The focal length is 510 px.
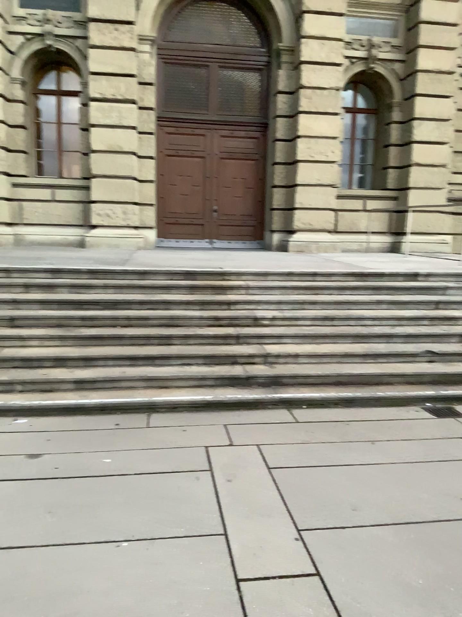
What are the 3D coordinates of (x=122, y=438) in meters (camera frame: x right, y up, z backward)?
(-0.83, -1.06, -3.94)

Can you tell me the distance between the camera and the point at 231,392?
491cm

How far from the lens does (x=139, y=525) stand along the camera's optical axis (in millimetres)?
2770

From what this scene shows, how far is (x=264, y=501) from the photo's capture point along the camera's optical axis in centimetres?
305

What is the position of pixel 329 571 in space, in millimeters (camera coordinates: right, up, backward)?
(474, -1280, -2430)

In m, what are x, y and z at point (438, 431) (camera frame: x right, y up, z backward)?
(1.71, -1.06, -4.19)

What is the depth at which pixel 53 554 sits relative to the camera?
2.51 metres

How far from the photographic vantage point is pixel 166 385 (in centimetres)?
495

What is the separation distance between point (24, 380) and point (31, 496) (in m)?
1.93

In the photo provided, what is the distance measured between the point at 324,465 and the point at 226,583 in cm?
141

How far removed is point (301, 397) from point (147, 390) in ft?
4.84

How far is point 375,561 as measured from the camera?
98.7 inches

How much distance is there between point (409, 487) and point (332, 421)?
1.15 meters

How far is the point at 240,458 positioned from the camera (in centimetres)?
364

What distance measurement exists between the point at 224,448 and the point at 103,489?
99cm

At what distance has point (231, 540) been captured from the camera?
2.65m

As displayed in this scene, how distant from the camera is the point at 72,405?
181 inches
